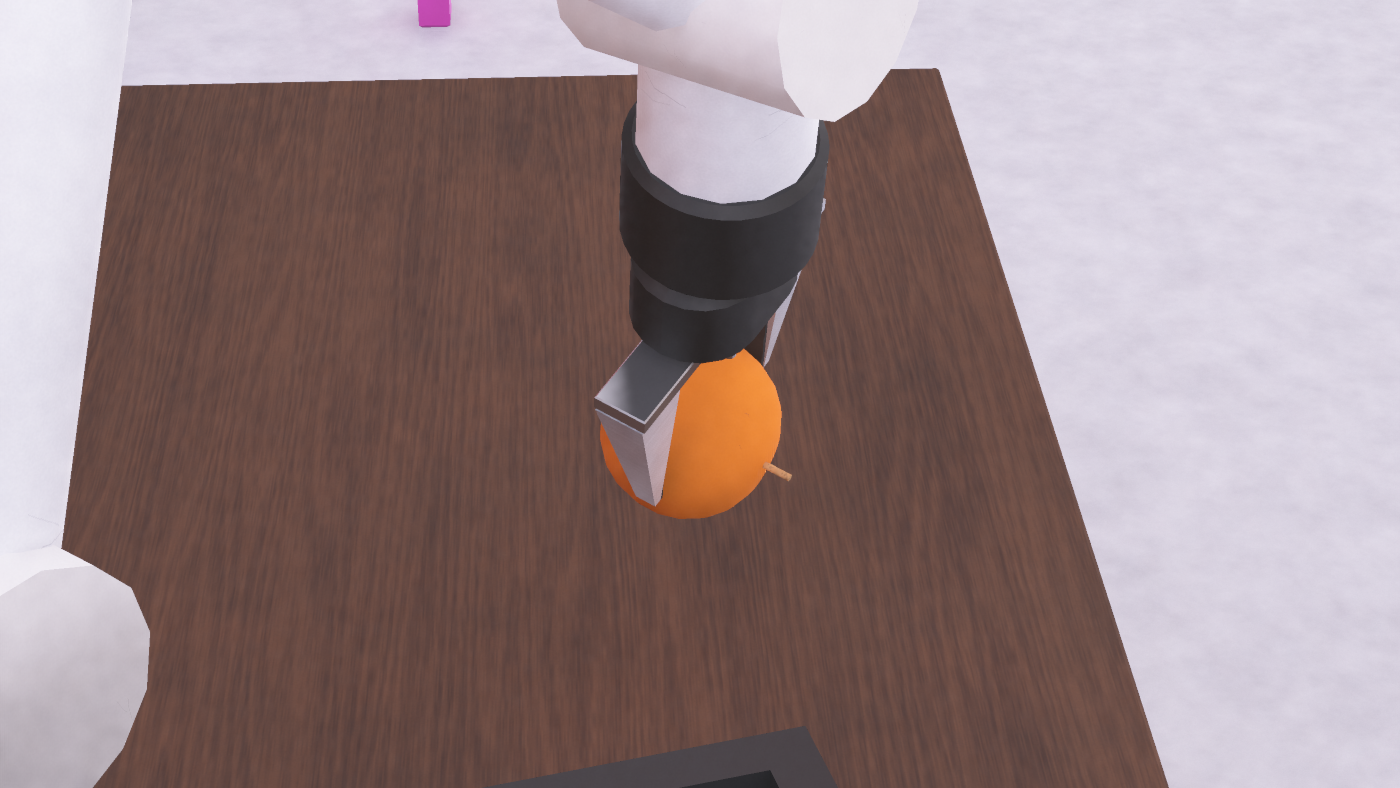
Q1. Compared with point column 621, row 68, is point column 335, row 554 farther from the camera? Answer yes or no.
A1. No.

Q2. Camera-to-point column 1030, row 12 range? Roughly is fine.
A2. Around 3.31 m.

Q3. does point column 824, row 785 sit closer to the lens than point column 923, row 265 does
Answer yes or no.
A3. Yes.

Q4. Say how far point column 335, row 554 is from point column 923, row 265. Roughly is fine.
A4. Around 0.34 m.

